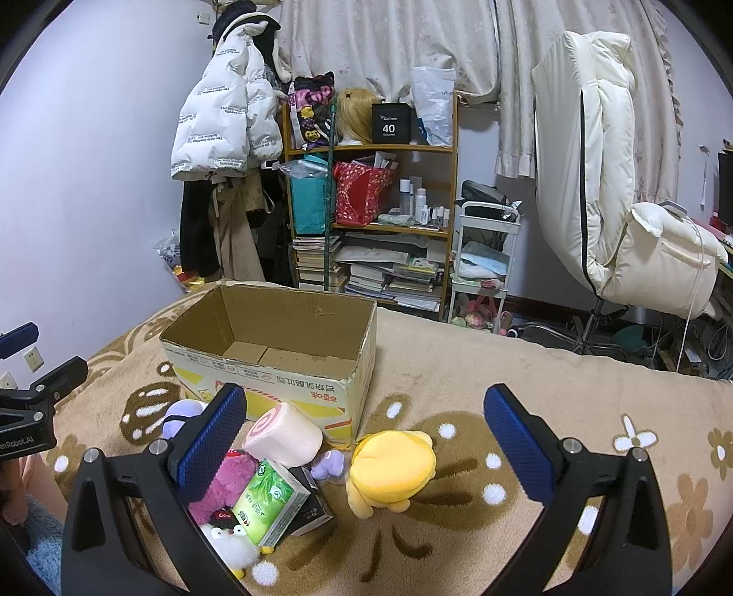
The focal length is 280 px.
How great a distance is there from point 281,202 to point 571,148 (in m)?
1.21

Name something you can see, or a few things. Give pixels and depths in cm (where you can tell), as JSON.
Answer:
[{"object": "green tissue pack", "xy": [270, 499], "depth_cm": 18.8}, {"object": "pink swirl roll", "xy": [284, 433], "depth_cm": 23.0}, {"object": "pink plush", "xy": [225, 481], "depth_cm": 21.0}, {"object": "white plush", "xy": [228, 545]}, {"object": "cream chair", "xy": [642, 239]}, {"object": "yellow plush", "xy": [390, 467], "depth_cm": 22.9}]

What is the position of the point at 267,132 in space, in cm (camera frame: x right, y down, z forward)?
(-38.2, -67.0, 90.9)

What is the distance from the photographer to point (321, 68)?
96.2 centimetres

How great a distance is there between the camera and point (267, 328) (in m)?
0.41

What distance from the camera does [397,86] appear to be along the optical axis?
881mm

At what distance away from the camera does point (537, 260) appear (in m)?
1.15

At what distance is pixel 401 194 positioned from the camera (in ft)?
3.55

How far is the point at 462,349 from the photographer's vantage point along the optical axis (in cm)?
44.3

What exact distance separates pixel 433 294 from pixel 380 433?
95.5 centimetres

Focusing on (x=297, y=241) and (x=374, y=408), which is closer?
(x=374, y=408)

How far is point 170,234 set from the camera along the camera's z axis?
113.4 centimetres

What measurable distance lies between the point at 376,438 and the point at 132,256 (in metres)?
1.35

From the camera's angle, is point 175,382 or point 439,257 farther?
point 439,257

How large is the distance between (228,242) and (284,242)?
0.27m

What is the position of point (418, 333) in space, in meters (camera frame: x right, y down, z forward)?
(0.094, 0.051, 0.486)

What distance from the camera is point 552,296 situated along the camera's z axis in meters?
1.20

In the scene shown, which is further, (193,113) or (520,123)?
(520,123)
